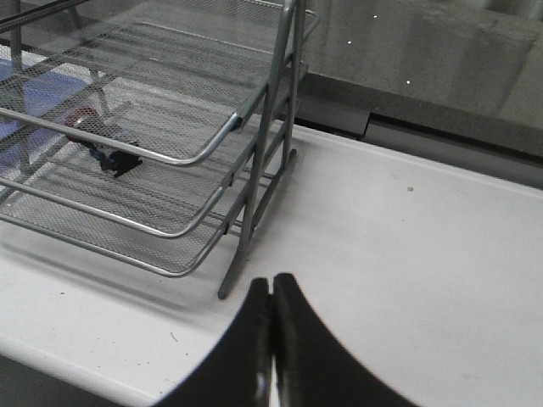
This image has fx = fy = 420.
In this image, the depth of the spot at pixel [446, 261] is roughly 49 cm.
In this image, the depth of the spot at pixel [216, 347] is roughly 8 cm.
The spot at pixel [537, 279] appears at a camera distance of 49 cm.
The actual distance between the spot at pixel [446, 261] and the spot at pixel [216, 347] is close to 47 cm.
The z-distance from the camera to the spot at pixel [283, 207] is 53 cm.
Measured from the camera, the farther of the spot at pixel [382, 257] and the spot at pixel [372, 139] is the spot at pixel [372, 139].
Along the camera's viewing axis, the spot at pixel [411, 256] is 49 cm out.
